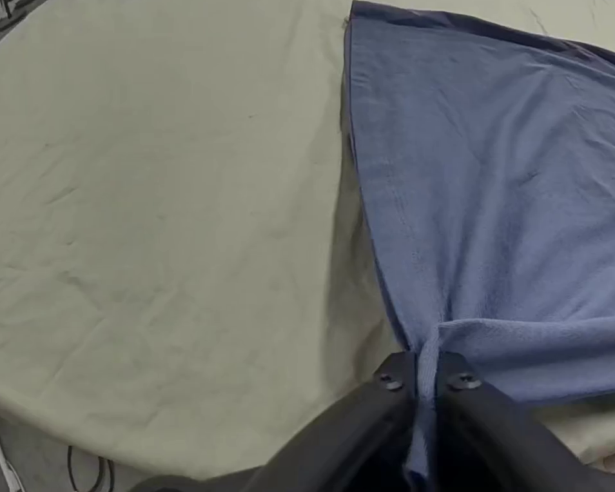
Between the spot at pixel column 316, row 396 and the spot at pixel column 595, row 59, the one that lies farther from the camera is the spot at pixel column 595, row 59.
The distance from the camera to the spot at pixel column 252, row 311 comes out to 20.7 cm.
Between the spot at pixel column 378, row 116 and the spot at pixel column 510, row 51, the more distant from the lens is the spot at pixel column 510, row 51.
The distance from the camera to the spot at pixel column 187, row 423 is 17.5 cm.
The camera is separated from the spot at pixel column 529, row 290 by 15.6 cm.
